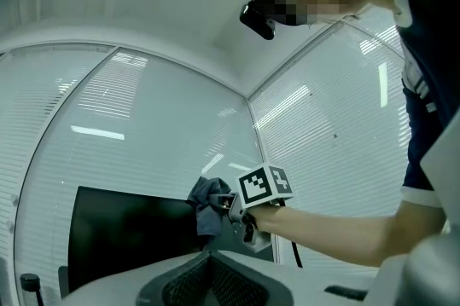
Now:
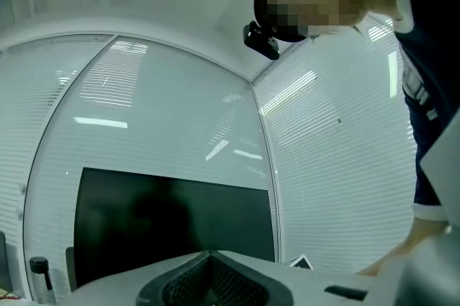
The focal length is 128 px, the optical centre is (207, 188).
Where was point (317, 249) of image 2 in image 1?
[315, 263]
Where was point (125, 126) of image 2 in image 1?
[122, 138]
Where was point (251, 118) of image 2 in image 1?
[246, 131]
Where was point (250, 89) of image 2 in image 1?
[246, 104]
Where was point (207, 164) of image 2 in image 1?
hidden
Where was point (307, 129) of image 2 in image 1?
[302, 141]
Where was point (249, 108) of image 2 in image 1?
[245, 122]
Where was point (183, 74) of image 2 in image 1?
[181, 88]
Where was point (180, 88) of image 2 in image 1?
[178, 101]
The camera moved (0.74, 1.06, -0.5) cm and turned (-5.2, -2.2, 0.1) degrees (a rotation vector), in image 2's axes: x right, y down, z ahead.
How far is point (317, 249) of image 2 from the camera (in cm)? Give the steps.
Match in image 1: (315, 263)
Lens distortion: too large to triangulate
Depth: about 53.6 cm
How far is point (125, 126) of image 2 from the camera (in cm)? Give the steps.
Match in image 1: (122, 138)
Lens distortion: too large to triangulate
Depth: about 47.3 cm
